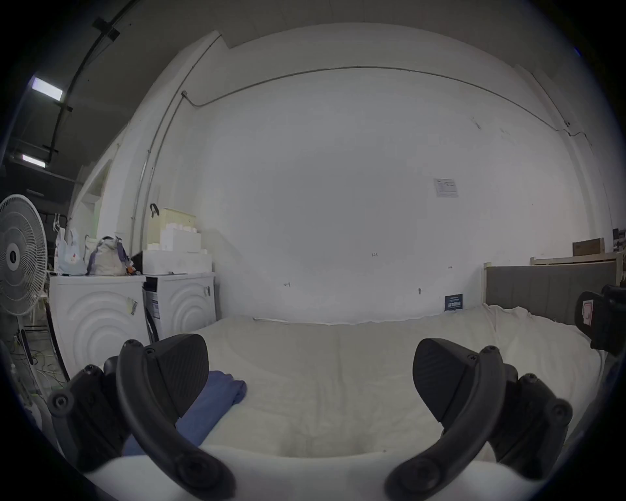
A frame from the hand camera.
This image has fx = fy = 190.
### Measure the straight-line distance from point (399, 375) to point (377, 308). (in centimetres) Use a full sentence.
The straight-line distance between point (399, 375) and point (377, 308) is 76.1 centimetres.

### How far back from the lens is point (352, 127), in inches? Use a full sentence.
Point (352, 127) appears at a camera distance of 54.3 inches.

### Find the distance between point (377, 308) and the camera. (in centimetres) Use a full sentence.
The z-distance from the camera to point (377, 308) is 122.7 centimetres.

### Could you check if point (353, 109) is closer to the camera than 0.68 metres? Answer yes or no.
no

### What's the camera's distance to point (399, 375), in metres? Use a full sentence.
From where the picture was taken, point (399, 375) is about 0.484 metres away.

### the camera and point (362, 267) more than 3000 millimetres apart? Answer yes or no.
no

